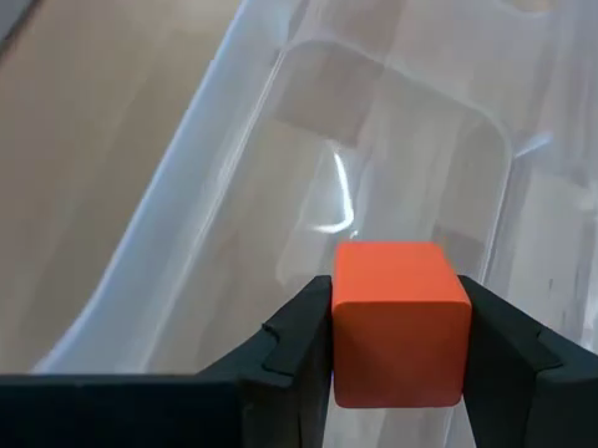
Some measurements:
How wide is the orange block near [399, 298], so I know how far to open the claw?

2.9cm

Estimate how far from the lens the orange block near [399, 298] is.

Its depth is about 8.2cm.

